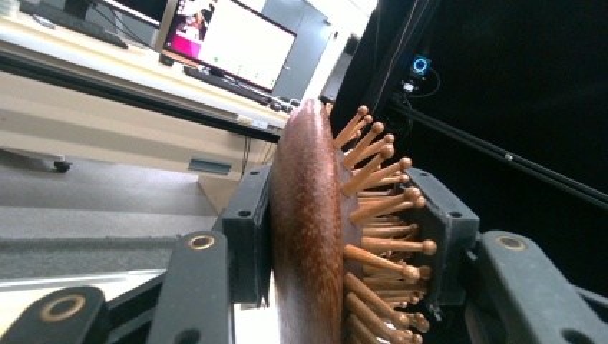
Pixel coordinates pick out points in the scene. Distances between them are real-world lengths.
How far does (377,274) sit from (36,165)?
199.4cm

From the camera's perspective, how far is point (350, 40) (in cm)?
480.8

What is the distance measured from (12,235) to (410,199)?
5.057 ft

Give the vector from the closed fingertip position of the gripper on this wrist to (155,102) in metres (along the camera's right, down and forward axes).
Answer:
(-0.462, -0.218, 0.826)

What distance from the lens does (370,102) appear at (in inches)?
54.85

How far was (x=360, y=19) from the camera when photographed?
4.78m

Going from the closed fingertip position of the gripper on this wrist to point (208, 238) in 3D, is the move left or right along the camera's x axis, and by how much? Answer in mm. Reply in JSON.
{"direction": "left", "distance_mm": 32}

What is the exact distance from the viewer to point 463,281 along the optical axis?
7.7cm

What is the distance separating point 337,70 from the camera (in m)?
4.95

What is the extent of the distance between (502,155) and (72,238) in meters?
1.67

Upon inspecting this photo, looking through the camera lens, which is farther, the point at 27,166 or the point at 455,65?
the point at 27,166

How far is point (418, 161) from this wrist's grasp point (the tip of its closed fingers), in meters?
1.39

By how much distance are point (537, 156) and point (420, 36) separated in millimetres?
658

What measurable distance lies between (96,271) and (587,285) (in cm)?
165.0

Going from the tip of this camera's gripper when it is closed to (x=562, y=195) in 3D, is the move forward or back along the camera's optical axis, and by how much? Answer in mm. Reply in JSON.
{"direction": "forward", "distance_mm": 864}

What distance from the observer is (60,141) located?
114.6 centimetres

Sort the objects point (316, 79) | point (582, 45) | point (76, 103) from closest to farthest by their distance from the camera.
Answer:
point (582, 45), point (76, 103), point (316, 79)

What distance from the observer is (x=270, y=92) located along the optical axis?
182.1cm

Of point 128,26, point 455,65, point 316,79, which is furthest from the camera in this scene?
point 316,79

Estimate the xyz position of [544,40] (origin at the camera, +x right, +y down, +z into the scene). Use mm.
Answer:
(814, -446, 1050)

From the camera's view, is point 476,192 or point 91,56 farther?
point 476,192

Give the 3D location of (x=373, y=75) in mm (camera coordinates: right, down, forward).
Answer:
(302, -425, 1368)

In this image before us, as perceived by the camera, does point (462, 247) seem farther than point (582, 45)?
No

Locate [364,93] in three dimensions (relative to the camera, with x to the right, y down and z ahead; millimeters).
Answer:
(270, -351, 1403)

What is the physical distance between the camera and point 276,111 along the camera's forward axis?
1.62m

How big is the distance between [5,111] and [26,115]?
0.169 feet

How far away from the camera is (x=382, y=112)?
1437 millimetres
